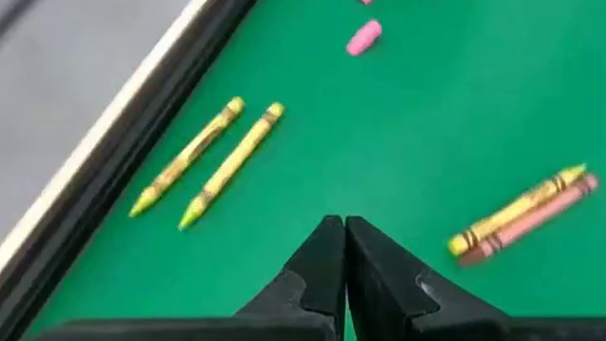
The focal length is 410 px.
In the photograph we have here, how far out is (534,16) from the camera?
28.4 centimetres

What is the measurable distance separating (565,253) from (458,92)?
0.374 ft

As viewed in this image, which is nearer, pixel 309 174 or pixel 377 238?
pixel 377 238

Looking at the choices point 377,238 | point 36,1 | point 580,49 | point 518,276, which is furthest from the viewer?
point 36,1

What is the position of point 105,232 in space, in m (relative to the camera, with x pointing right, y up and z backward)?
(-0.118, -0.037, -0.243)

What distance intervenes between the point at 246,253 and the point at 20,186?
127.0 centimetres

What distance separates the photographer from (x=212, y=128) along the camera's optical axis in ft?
0.86

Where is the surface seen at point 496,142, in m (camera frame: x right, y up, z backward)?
(0.118, 0.017, -0.246)

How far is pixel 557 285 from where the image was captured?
0.21 metres

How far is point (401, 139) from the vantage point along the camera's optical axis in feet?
0.83

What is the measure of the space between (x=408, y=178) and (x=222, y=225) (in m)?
0.11

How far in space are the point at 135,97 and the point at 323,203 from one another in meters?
0.14

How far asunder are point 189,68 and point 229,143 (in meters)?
0.06

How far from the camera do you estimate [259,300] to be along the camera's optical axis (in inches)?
2.54

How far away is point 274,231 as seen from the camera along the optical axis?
237mm

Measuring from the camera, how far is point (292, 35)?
29.2 cm

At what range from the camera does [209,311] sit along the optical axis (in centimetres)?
21.8

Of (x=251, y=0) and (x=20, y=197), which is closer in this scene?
(x=251, y=0)

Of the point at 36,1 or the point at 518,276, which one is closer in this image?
the point at 518,276

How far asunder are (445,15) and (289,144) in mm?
150

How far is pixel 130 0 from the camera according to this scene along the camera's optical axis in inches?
56.77

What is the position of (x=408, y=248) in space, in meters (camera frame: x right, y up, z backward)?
(0.058, -0.043, -0.225)

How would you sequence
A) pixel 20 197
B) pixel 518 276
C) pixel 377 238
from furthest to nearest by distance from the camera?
1. pixel 20 197
2. pixel 518 276
3. pixel 377 238
